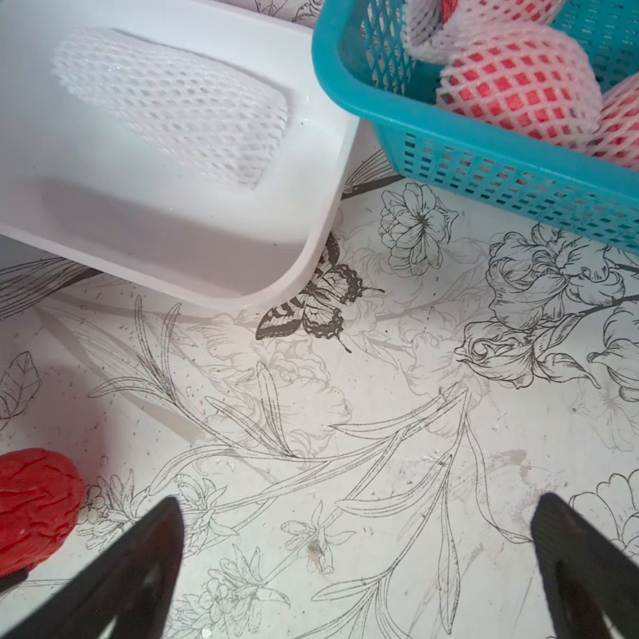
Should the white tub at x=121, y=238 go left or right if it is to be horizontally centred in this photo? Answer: Right
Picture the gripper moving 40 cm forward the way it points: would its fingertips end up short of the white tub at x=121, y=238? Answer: No
